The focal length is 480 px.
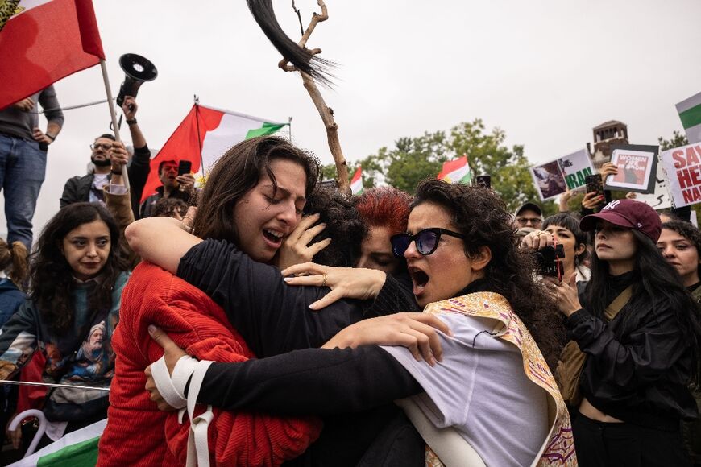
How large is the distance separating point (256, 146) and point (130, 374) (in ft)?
3.04

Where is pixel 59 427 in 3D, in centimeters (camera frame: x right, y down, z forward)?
(-171, 114, 284)

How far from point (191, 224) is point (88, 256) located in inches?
63.1

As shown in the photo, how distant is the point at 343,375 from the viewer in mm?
1298

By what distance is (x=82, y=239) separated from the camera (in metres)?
3.24

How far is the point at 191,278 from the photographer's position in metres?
1.53

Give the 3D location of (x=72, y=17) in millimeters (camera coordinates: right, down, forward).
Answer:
(-2225, -1729, 3871)

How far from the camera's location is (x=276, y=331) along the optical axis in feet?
4.86

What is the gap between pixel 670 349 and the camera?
9.32 feet

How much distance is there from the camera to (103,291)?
316 cm

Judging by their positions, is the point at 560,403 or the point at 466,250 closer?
the point at 560,403

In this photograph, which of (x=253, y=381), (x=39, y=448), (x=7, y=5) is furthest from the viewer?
(x=7, y=5)

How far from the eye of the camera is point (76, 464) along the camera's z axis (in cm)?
255

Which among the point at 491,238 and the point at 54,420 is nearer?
the point at 491,238

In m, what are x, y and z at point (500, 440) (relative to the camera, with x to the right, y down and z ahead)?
(0.47, 0.65, 1.51)

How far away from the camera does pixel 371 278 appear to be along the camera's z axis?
5.50ft

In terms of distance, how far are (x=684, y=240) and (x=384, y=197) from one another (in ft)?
10.7

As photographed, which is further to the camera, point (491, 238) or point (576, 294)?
point (576, 294)

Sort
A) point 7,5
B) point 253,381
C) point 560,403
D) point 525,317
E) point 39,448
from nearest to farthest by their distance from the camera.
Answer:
point 253,381, point 560,403, point 525,317, point 39,448, point 7,5

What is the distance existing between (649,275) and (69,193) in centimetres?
533

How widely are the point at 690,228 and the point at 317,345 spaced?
4186 mm

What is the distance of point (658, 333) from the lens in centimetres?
287

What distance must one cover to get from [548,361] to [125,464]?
5.43 feet
